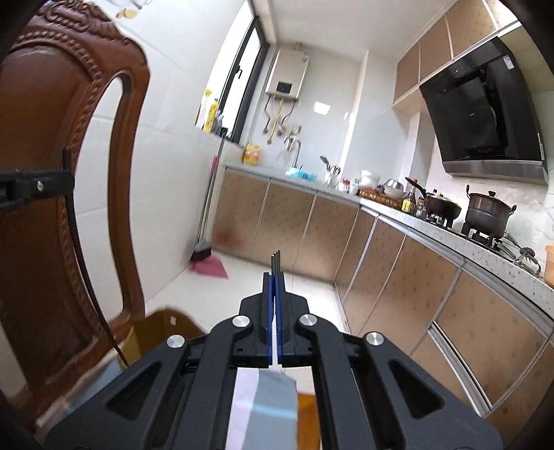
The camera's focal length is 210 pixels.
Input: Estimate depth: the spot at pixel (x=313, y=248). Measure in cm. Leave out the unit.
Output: 171.7
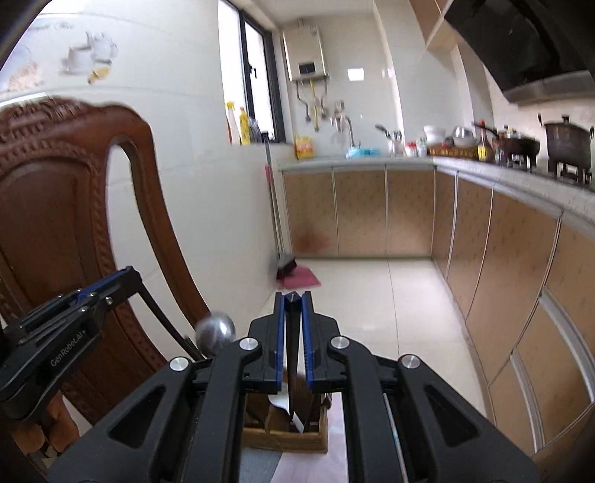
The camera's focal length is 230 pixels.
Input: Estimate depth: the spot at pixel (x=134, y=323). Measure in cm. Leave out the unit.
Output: 23.0
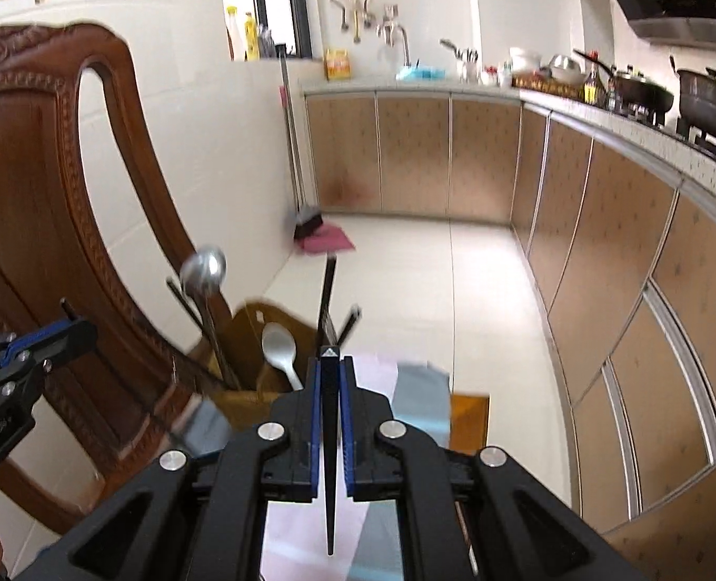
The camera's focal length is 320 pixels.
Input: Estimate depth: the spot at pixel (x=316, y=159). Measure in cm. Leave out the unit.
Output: 169.5
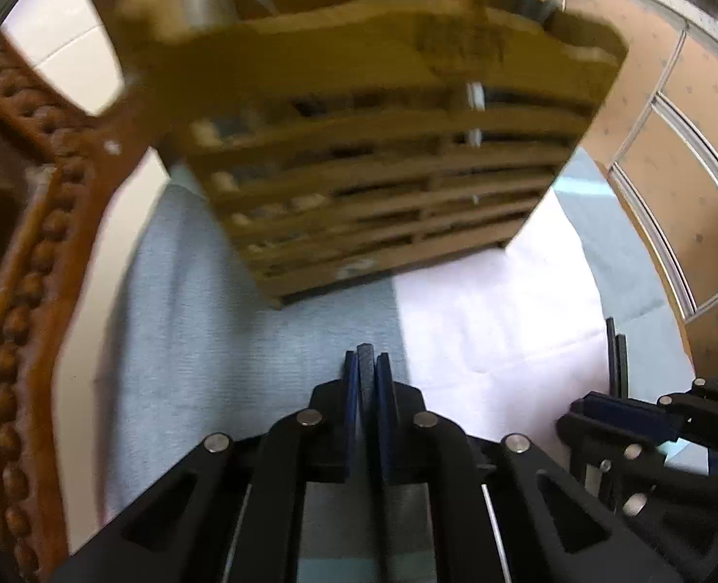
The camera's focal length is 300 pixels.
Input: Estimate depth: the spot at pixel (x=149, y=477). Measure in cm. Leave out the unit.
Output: 9.4
